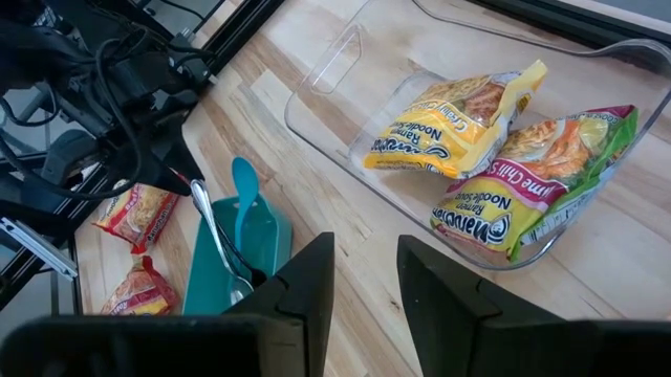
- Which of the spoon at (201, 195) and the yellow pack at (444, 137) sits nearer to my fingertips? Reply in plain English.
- From the fingertips, the nearer of the spoon at (201, 195) and the yellow pack at (444, 137) is the yellow pack.
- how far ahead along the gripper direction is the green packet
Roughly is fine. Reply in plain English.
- The forward offset of the green packet from the gripper's fingertips along the gripper's pointing direction is 8 cm.
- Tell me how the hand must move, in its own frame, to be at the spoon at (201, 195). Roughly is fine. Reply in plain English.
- The TCP reaches the spoon at (201, 195) after a tool-frame translation of 17 cm to the left, 9 cm down and 27 cm forward.
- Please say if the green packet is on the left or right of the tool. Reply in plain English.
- The green packet lies to the gripper's right.
